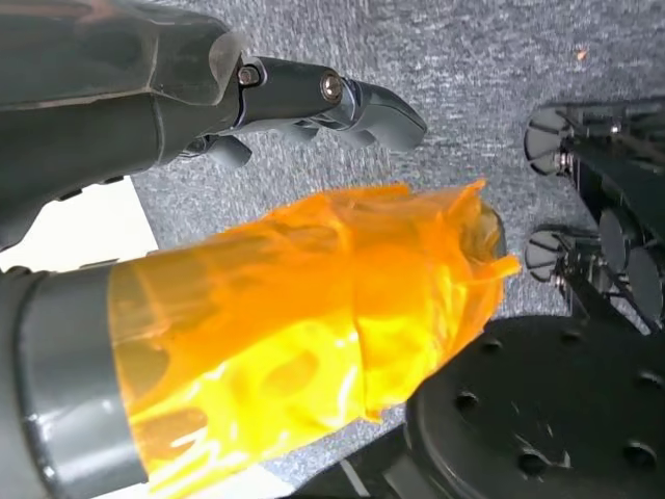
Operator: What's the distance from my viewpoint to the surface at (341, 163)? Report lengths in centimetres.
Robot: ~86.0 cm
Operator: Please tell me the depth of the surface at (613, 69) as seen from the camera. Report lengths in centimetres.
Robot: ~56.6 cm
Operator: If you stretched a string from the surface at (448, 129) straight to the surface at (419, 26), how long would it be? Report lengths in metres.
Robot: ~0.157 m
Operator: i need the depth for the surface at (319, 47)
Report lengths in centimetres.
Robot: ~74.8 cm
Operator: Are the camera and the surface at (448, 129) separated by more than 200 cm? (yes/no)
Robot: no
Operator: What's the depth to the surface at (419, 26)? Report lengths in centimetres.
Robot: ~65.4 cm
